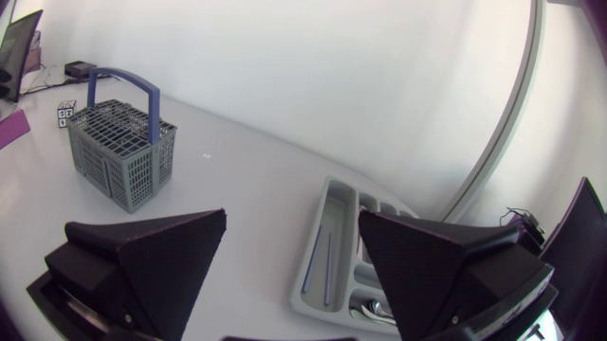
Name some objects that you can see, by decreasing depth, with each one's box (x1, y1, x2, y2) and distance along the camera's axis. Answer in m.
- gray cutlery tray: [290, 176, 418, 335]; 0.303 m
- metal spoon: [369, 299, 395, 319]; 0.292 m

